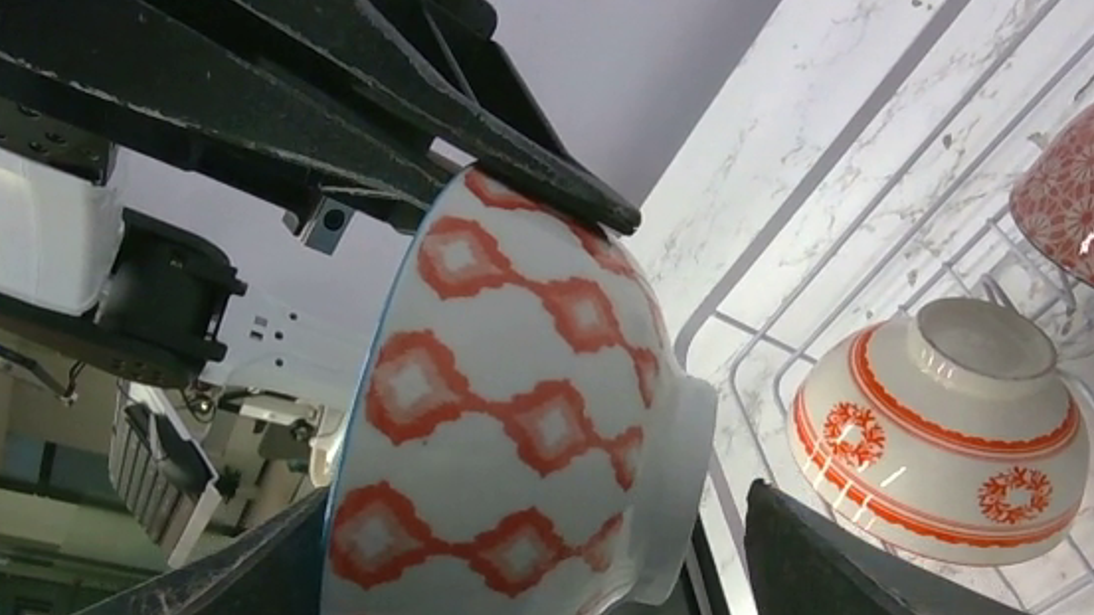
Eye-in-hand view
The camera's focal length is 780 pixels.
the bowl at column 940, row 434 distance from viewpoint:
26 cm
grip width for the bowl at column 940, row 434:
9 cm
